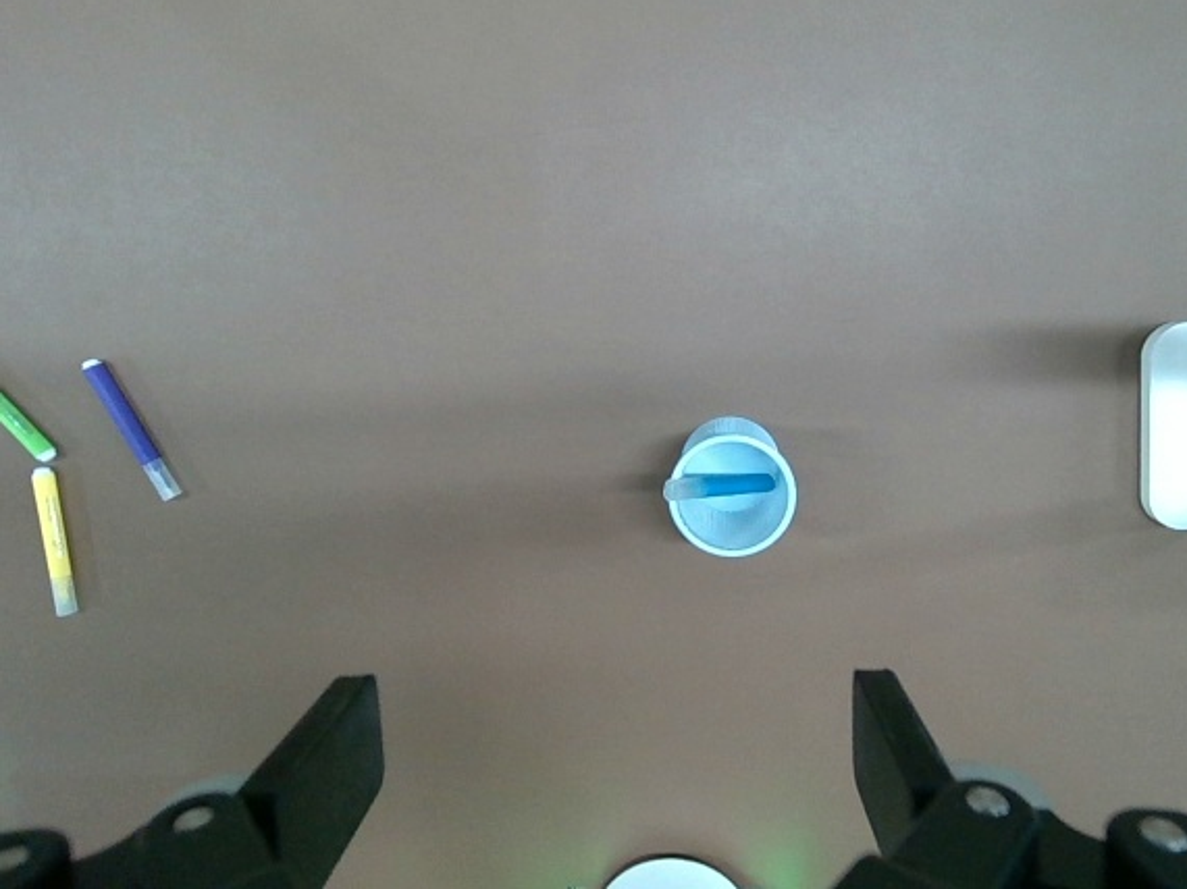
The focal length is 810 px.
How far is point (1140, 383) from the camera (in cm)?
64.0
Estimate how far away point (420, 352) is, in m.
0.664
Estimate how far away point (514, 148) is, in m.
0.635
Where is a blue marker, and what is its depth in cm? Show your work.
Location: (98, 374)
Edges: (89, 359), (174, 497)
Apparent span = √((174 - 89)² + (497 - 359)²) = 162 px
Real span ≈ 13.4 cm
Distance = focal length × real span / apparent span = 810 × 13.4 / 162 = 67.0 cm
